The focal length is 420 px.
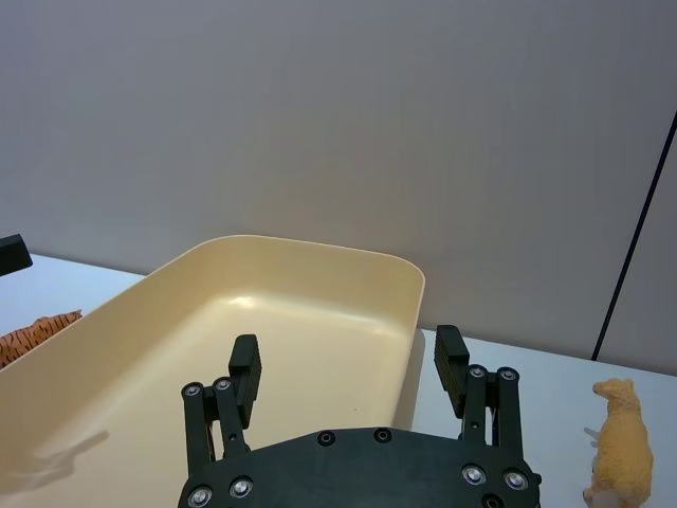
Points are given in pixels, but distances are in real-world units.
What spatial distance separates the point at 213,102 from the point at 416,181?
0.23 metres

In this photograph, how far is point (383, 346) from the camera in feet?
1.42

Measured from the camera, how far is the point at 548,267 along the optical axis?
40.8 cm

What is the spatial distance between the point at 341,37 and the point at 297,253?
0.723 ft

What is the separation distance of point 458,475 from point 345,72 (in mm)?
363

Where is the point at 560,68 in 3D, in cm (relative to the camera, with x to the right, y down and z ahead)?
(18.2, -15.5, 34.2)

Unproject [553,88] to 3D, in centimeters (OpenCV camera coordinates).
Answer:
(18.0, -14.0, 34.9)

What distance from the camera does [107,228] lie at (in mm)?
541

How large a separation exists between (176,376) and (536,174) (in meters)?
0.38

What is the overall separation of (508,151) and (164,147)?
1.200ft

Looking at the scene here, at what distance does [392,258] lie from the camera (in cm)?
43.4

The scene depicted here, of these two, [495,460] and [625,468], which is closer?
[495,460]

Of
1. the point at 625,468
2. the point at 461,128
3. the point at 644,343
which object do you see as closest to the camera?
the point at 625,468

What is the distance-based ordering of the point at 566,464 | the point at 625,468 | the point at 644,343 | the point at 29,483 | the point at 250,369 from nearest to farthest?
the point at 250,369
the point at 625,468
the point at 29,483
the point at 566,464
the point at 644,343

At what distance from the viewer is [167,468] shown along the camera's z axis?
0.991 ft

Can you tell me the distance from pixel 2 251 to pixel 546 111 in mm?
409

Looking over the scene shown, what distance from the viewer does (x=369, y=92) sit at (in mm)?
389

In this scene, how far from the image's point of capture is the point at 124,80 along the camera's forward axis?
44.9cm

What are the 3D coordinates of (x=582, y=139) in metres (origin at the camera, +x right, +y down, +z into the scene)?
(0.210, -0.100, 0.359)

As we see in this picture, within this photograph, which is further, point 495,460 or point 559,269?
point 559,269

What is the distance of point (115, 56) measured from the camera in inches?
17.34

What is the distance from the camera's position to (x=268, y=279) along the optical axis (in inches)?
19.08

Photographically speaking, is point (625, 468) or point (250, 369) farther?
point (625, 468)
